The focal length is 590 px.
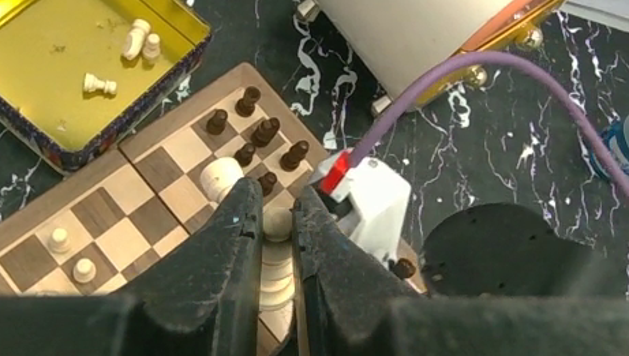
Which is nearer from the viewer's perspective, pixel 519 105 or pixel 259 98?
pixel 259 98

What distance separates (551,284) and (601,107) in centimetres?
55.5

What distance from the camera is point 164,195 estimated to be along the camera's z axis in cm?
46.6

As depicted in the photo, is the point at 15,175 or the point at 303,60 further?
the point at 303,60

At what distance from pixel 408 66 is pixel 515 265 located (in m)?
0.260

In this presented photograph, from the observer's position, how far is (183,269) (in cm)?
9.0

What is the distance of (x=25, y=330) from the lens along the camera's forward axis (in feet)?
0.106

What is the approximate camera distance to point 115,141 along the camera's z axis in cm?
47.7

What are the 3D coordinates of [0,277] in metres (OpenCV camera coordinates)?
(-0.220, 0.070, 0.408)

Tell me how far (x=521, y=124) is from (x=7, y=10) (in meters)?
0.527

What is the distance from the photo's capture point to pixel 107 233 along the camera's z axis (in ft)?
1.450

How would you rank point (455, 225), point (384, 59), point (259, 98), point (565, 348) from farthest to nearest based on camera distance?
1. point (259, 98)
2. point (384, 59)
3. point (455, 225)
4. point (565, 348)

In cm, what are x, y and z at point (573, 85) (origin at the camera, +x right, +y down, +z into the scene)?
(30.4, -11.0, 69.9)

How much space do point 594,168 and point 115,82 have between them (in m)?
0.514

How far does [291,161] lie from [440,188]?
17.0 centimetres

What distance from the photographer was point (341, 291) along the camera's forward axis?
82 millimetres

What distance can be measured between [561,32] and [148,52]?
504 mm

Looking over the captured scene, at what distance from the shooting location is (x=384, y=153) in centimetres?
58.0

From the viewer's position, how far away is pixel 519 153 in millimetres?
637

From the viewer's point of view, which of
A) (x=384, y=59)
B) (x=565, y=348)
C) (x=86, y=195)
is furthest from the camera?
(x=384, y=59)

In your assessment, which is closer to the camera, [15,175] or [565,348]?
[565,348]

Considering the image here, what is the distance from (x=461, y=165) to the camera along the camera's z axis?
1.991 ft

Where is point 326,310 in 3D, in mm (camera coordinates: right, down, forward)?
(1, 16, 76)
